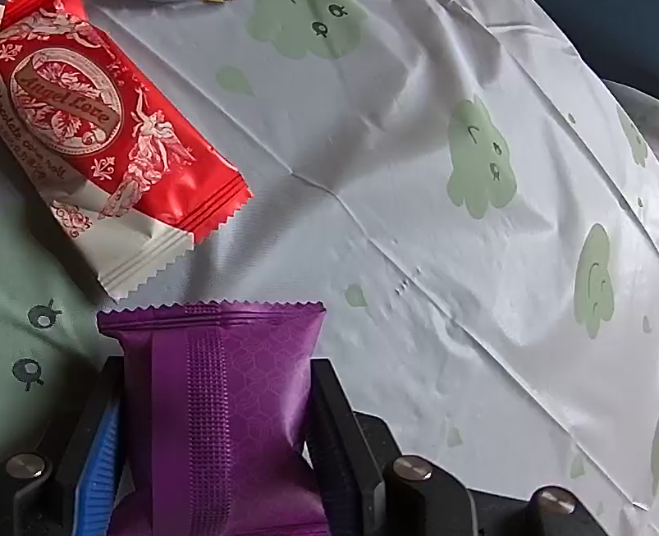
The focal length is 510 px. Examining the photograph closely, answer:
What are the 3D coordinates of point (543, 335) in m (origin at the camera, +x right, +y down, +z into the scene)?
(0.094, 0.029, 0.205)

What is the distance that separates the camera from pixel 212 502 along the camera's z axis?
0.091 metres

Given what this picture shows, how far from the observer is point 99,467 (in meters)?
0.078

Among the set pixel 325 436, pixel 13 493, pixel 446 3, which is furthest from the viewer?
pixel 446 3

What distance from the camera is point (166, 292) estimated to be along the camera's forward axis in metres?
0.126

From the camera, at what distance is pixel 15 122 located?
0.106m

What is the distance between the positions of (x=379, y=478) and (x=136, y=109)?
0.337 ft

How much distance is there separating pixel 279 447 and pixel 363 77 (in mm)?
147

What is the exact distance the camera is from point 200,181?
127 millimetres

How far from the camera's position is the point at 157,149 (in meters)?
0.120

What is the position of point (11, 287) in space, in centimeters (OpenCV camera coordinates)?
(-7.6, 0.6, 10.4)

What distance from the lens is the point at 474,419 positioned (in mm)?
171

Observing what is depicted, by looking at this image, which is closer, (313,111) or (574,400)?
(313,111)

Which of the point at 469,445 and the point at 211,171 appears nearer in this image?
the point at 211,171

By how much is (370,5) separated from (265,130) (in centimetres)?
10.0

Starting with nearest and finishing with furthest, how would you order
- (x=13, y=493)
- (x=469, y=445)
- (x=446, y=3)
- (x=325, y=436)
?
(x=13, y=493), (x=325, y=436), (x=469, y=445), (x=446, y=3)

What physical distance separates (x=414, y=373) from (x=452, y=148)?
96mm

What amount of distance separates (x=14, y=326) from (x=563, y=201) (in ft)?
0.814

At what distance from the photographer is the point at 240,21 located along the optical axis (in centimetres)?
16.8

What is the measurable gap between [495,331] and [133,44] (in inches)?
6.53

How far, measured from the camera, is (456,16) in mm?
247

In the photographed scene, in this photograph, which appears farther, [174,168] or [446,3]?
[446,3]

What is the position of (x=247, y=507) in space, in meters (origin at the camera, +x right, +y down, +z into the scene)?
(-0.015, 0.049, 0.094)
